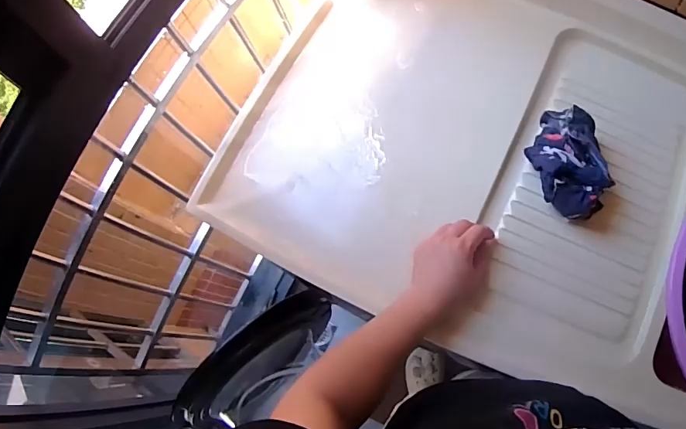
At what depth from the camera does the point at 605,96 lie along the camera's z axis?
645mm

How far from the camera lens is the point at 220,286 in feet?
6.569

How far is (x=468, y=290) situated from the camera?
1.862 ft

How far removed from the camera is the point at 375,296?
2.048ft

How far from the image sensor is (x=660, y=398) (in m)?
0.486

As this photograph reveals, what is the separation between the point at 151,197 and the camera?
1.751 meters

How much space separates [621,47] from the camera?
0.648m

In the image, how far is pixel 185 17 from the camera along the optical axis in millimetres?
1389

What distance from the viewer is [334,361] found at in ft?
1.458

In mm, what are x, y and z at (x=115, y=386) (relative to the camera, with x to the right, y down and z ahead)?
(-847, 623, 1509)
